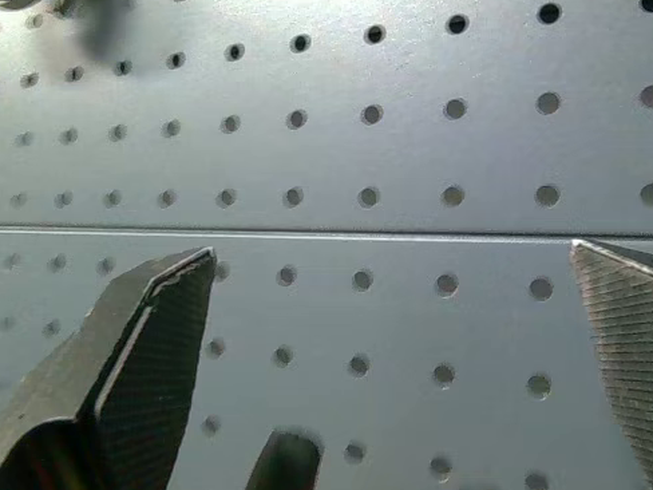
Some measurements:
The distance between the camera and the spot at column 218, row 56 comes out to 18.7 cm.
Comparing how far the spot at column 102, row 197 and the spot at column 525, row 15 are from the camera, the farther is the spot at column 102, row 197.
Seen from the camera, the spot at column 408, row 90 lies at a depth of 16.2 cm.
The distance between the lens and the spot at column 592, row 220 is 14.3 cm.
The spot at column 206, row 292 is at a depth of 9.6 cm.
